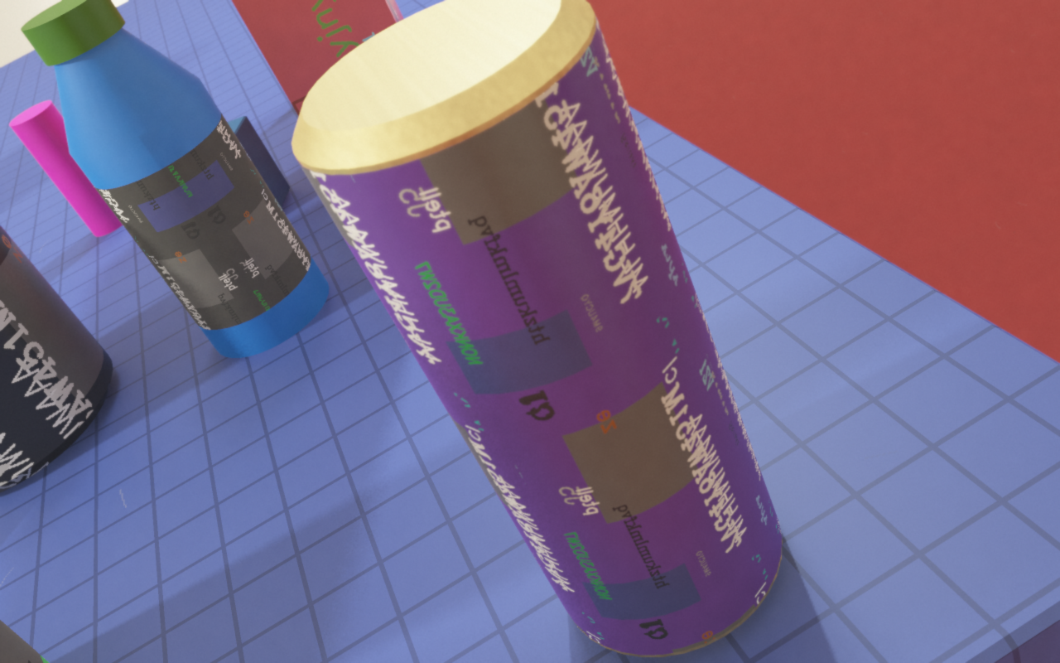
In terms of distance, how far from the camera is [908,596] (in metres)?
0.205

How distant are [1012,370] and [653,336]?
0.118 m

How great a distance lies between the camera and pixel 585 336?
0.530 feet

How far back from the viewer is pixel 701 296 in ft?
1.009

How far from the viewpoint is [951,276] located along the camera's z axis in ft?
4.670

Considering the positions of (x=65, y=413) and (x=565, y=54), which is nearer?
(x=565, y=54)

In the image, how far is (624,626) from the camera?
0.207 meters

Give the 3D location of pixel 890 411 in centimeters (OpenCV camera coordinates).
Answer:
(8.8, 2.0, 24.4)

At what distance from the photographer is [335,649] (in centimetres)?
25.4

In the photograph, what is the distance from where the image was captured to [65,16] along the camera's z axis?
319 millimetres

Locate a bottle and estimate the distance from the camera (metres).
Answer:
(178,180), 0.344 metres

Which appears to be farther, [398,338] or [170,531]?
[398,338]

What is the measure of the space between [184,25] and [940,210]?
1.150m

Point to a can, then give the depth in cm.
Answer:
[550,309], 15.7 cm

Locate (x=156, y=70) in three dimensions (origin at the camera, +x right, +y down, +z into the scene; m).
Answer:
(-0.127, -0.088, 0.339)

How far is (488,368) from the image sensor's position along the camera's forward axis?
165 millimetres

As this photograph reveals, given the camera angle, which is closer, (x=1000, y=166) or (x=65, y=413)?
(x=65, y=413)

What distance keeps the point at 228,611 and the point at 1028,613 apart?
20.2cm

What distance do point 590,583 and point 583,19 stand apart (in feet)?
0.358
